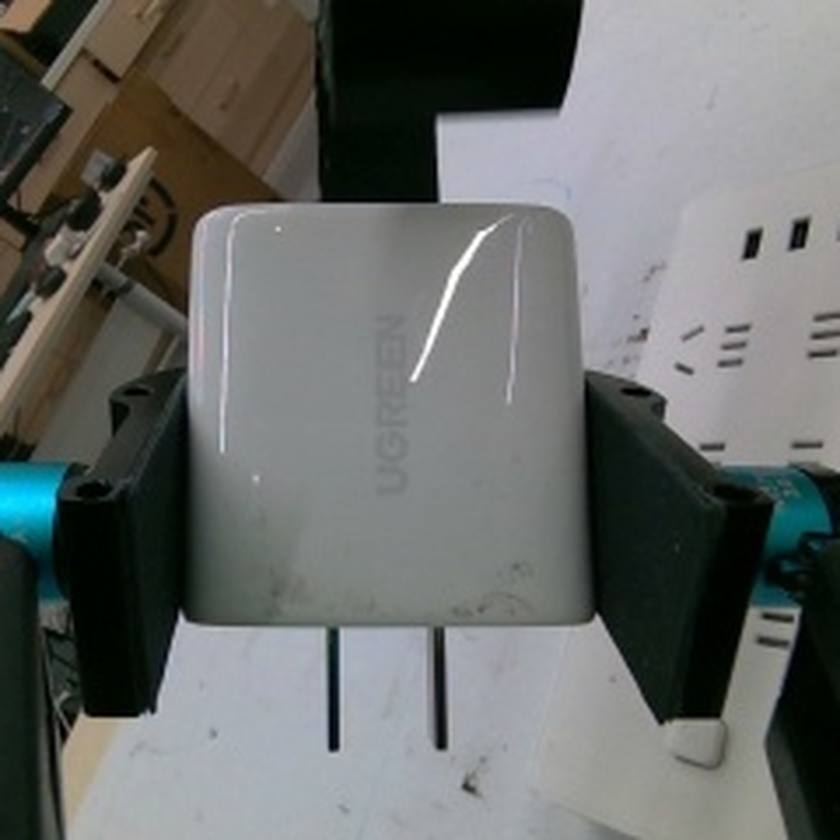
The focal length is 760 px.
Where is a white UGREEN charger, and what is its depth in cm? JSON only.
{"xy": [386, 372], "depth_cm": 8.1}
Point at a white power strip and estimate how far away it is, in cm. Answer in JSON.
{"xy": [820, 358], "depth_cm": 21.0}
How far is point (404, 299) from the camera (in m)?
0.083
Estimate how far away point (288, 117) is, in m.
2.927
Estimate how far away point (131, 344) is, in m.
2.354
